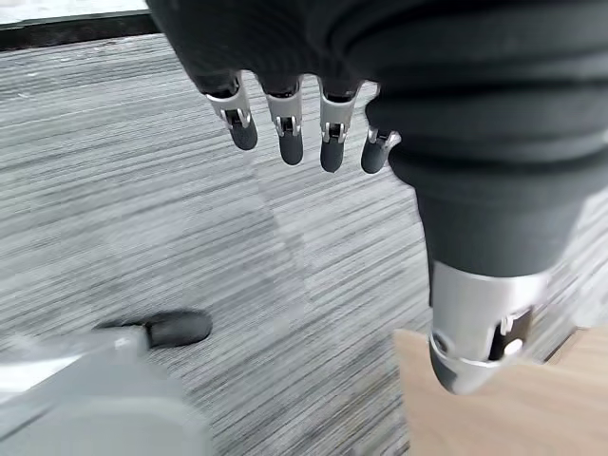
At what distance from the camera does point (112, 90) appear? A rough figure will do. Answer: 21 inches
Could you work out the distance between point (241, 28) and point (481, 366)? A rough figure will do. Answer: 5 inches
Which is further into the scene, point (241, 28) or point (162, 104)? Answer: point (162, 104)
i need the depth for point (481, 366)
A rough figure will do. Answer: 4 inches
